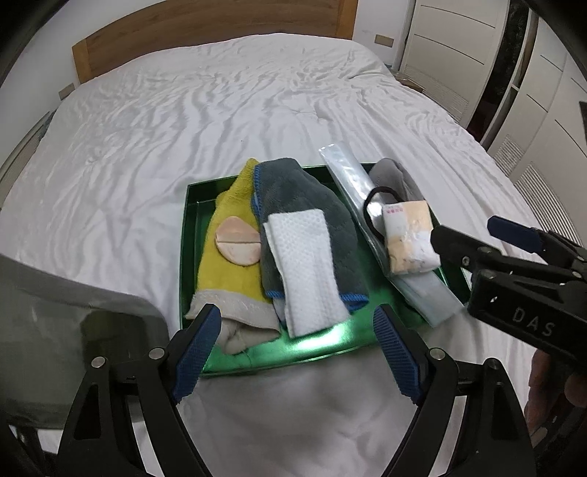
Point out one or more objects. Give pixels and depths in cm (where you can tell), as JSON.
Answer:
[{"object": "shallow green metal tray", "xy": [191, 235], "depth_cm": 20.2}, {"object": "dark grey blue-edged cloth", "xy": [307, 190]}, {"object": "white-sheeted bed", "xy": [183, 110], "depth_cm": 38.6}, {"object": "yellow towel", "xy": [228, 272], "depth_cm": 15.6}, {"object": "white textured wipe", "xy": [305, 268]}]

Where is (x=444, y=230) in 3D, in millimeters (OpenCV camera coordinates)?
(97, -10, 124)

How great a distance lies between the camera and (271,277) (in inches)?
6.08

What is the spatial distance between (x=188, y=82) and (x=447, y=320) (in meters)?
0.80

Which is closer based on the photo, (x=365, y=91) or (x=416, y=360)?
(x=416, y=360)

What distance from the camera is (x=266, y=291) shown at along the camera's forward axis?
0.15m

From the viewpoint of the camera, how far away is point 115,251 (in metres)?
0.18

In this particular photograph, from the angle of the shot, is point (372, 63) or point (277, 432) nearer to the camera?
point (277, 432)

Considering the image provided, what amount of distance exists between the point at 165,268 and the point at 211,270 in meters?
0.07

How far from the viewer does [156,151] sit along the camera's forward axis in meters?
0.30

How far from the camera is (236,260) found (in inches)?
6.36

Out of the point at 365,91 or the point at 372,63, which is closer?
the point at 365,91

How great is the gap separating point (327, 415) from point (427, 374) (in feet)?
0.34

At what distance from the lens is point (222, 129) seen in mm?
341

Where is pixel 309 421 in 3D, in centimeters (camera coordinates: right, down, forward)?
(0.9, 12.6, 12.7)

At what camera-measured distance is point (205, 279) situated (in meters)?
0.15

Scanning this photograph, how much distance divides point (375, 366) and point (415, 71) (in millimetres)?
1523

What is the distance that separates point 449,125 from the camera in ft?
1.39
